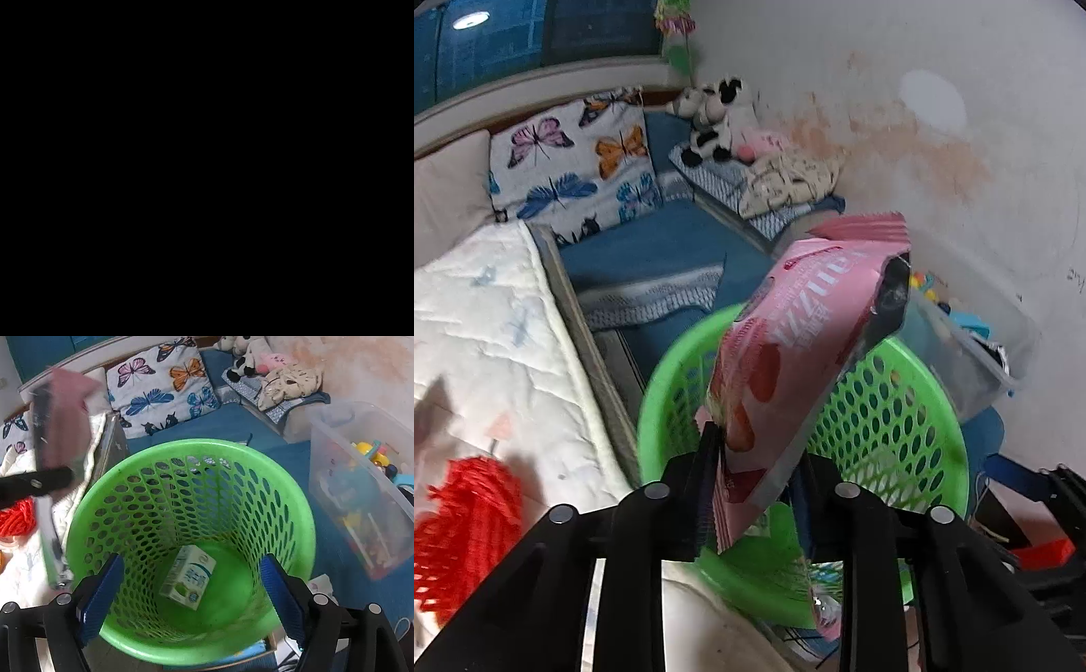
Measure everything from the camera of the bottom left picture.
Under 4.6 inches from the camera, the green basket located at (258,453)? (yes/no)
No
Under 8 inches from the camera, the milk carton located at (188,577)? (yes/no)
No
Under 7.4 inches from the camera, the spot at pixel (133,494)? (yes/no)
No
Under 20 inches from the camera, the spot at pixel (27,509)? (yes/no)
Yes
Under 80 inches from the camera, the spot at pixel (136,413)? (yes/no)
Yes
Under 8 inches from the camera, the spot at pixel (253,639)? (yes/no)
Yes
